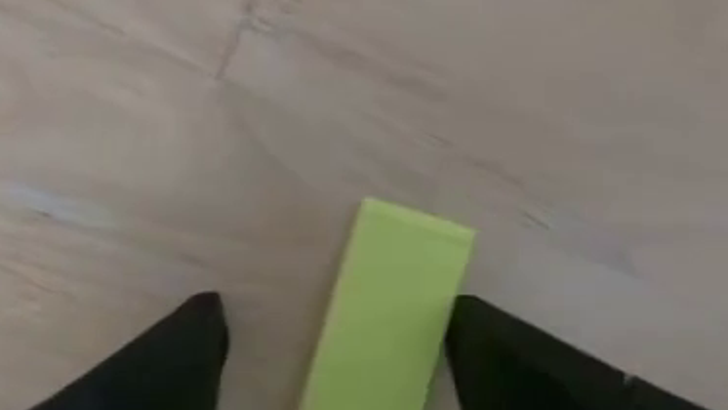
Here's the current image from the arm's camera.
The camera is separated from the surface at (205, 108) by 10.8 centimeters.
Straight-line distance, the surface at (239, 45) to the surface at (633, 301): 8.3 centimeters.
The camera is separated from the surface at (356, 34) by 11.3 centimeters.
